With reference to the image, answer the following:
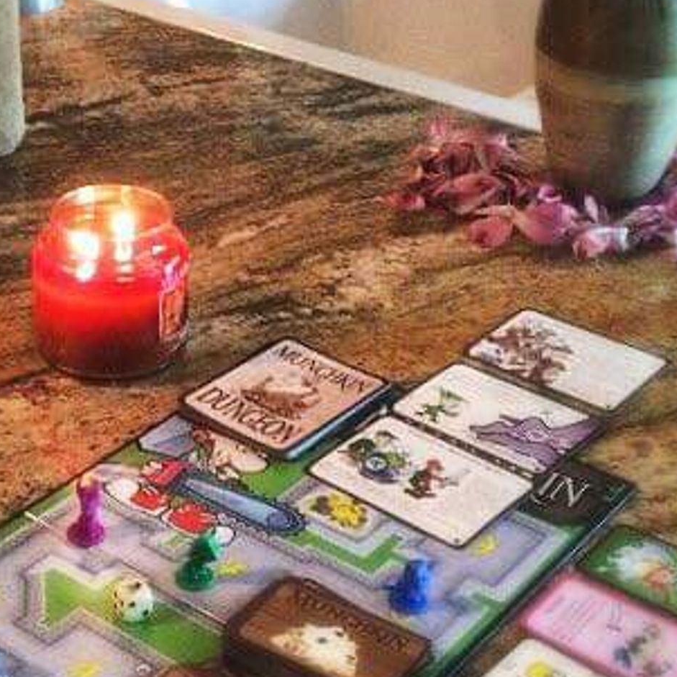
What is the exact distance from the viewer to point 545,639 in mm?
632

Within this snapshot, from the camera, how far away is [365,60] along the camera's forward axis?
1.32 meters

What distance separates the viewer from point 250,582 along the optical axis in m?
0.65

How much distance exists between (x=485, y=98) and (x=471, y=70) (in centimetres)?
36

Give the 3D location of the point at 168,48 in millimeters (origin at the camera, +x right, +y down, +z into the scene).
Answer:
(-150, -258, 1242)

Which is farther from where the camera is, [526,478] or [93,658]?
[526,478]

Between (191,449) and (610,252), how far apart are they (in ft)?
1.16

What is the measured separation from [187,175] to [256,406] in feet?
1.00

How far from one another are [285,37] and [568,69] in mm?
430

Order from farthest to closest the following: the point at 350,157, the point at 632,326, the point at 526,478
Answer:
the point at 350,157, the point at 632,326, the point at 526,478

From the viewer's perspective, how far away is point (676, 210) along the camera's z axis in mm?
983

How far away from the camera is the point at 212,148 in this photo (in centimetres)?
107

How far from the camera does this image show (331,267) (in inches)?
36.2

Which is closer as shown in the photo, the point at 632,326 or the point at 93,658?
the point at 93,658

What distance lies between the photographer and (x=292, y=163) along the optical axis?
3.45 ft

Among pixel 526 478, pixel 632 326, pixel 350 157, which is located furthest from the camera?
pixel 350 157

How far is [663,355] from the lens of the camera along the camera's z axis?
0.85 meters

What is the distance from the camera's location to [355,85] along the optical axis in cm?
119

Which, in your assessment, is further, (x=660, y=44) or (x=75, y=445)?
(x=660, y=44)

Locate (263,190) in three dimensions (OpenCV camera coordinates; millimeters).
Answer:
(-53, -106, 1012)

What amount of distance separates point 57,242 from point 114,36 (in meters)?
0.52

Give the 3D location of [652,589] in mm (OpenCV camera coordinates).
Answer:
(139, 110, 665)

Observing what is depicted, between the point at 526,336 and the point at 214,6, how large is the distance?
0.74 meters
